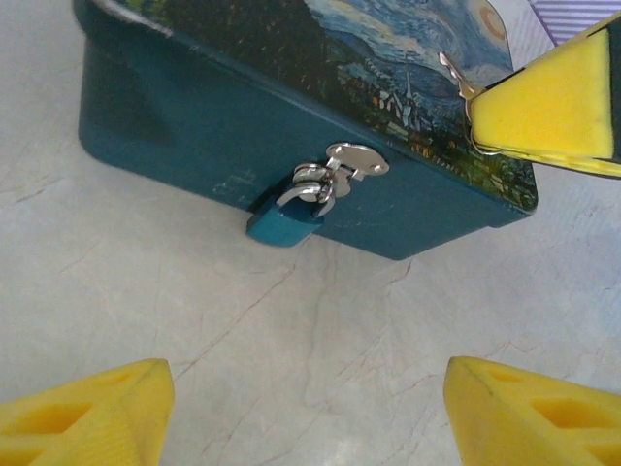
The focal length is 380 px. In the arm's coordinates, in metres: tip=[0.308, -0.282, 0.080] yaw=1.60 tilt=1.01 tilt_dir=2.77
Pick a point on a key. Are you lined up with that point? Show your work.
Key: pixel (453, 73)
Going straight down, the gripper lands at: (221, 391)
Gap right in the picture ≈ 0.054 m
Gap up in the picture ≈ 0.111 m
Picture right, in the arm's axes = (cos(yaw), sin(yaw)) = (cos(1.60), sin(1.60)) = (-0.029, 1.000)
Picture up, in the arm's axes = (-sin(yaw), cos(yaw)) = (-1.000, -0.029)
Move = gap right × picture right + gap up × picture up = 0.054 × (-0.029, 1.000) + 0.111 × (-1.000, -0.029) = (-0.113, 0.051) m
New position = tip + move = (0.308, -0.282) + (-0.113, 0.051) = (0.195, -0.231) m
Length of the move = √((-0.113)² + 0.051²) = 0.124 m
Lined up (within 0.02 m)? 0.124 ≥ 0.02, so no
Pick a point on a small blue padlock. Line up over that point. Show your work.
Small blue padlock: pixel (283, 221)
Going straight down, the gripper lands at: (221, 391)
Gap right in the picture ≈ 0.012 m
Gap up in the picture ≈ 0.063 m
Picture right, in the arm's axes = (cos(yaw), sin(yaw)) = (cos(1.60), sin(1.60)) = (-0.029, 1.000)
Picture up, in the arm's axes = (-sin(yaw), cos(yaw)) = (-1.000, -0.029)
Move = gap right × picture right + gap up × picture up = 0.012 × (-0.029, 1.000) + 0.063 × (-1.000, -0.029) = (-0.063, 0.010) m
New position = tip + move = (0.308, -0.282) + (-0.063, 0.010) = (0.245, -0.272) m
Length of the move = √((-0.063)² + 0.010²) = 0.064 m
Lined up already (within 0.02 m)? 0.064 ≥ 0.02, so no
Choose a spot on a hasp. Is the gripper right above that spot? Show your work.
Hasp: pixel (357, 160)
Going straight down, the gripper lands at: (221, 391)
Gap right in the picture ≈ 0.017 m
Gap up in the picture ≈ 0.068 m
Picture right, in the arm's axes = (cos(yaw), sin(yaw)) = (cos(1.60), sin(1.60)) = (-0.029, 1.000)
Picture up, in the arm's axes = (-sin(yaw), cos(yaw)) = (-1.000, -0.029)
Move = gap right × picture right + gap up × picture up = 0.017 × (-0.029, 1.000) + 0.068 × (-1.000, -0.029) = (-0.068, 0.015) m
New position = tip + move = (0.308, -0.282) + (-0.068, 0.015) = (0.240, -0.267) m
Length of the move = √((-0.068)² + 0.015²) = 0.070 m
Lined up (within 0.02 m)? 0.070 ≥ 0.02, so no
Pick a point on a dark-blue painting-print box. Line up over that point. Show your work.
Dark-blue painting-print box: pixel (194, 126)
Going straight down, the gripper lands at: (221, 391)
Gap right in the picture ≈ -0.033 m
Gap up in the picture ≈ 0.074 m
Picture right, in the arm's axes = (cos(yaw), sin(yaw)) = (cos(1.60), sin(1.60)) = (-0.029, 1.000)
Picture up, in the arm's axes = (-sin(yaw), cos(yaw)) = (-1.000, -0.029)
Move = gap right × picture right + gap up × picture up = -0.033 × (-0.029, 1.000) + 0.074 × (-1.000, -0.029) = (-0.073, -0.035) m
New position = tip + move = (0.308, -0.282) + (-0.073, -0.035) = (0.235, -0.317) m
Length of the move = √((-0.073)² + (-0.035)²) = 0.081 m
Lined up already (within 0.02 m)? 0.081 ≥ 0.02, so no
